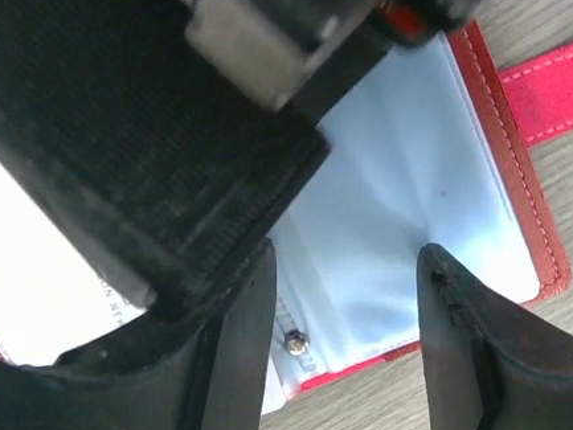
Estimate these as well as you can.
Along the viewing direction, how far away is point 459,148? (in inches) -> 5.3 in
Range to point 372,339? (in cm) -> 15.9 cm
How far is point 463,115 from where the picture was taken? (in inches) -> 5.2 in
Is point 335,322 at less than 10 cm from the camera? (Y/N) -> N
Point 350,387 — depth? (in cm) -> 17.2 cm
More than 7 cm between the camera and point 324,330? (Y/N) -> Y
